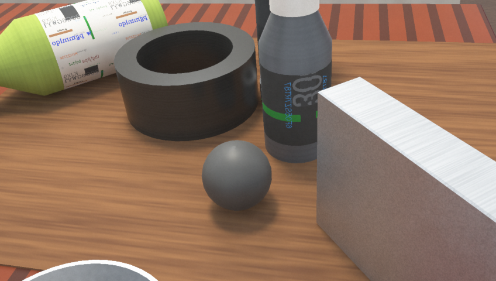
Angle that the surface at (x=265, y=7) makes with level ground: 90 deg
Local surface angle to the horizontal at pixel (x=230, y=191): 77 deg
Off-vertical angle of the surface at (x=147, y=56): 0 deg
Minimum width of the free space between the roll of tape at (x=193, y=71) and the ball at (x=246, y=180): 5.4 cm
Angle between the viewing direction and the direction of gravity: 54 deg
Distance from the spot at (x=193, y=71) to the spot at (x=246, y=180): 18.7 cm
